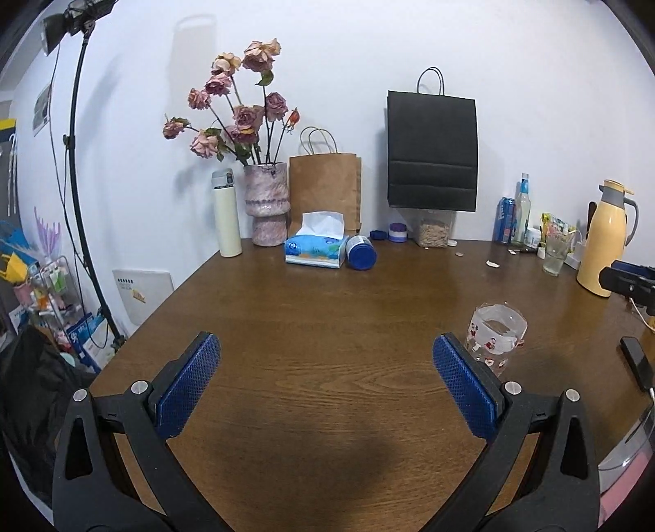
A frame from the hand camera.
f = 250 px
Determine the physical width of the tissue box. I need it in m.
Around 0.071 m across.
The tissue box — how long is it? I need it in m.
I'd say 0.142 m.
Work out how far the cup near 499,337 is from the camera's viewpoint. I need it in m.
Around 0.207 m.
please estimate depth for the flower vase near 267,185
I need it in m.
The camera is 0.645 m from the flower vase near 267,185.
